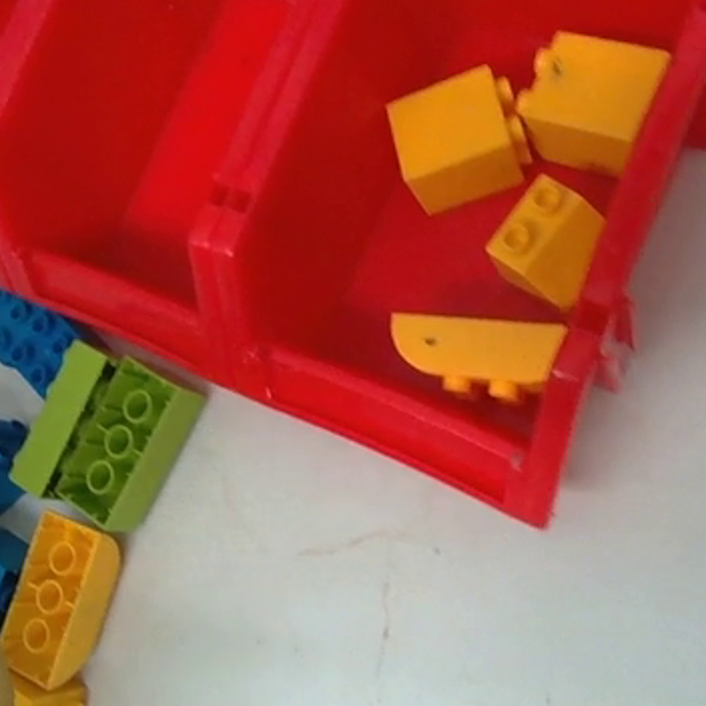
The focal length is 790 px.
Prompt: To get the red tray near (119, 113) more centred, should the arm rotate the camera a bit right?
Response: No

Prompt: Between the red tray near (119, 113) and the image centre, which has the larger pixel x-coordinate, the centre or the object?
Response: The centre

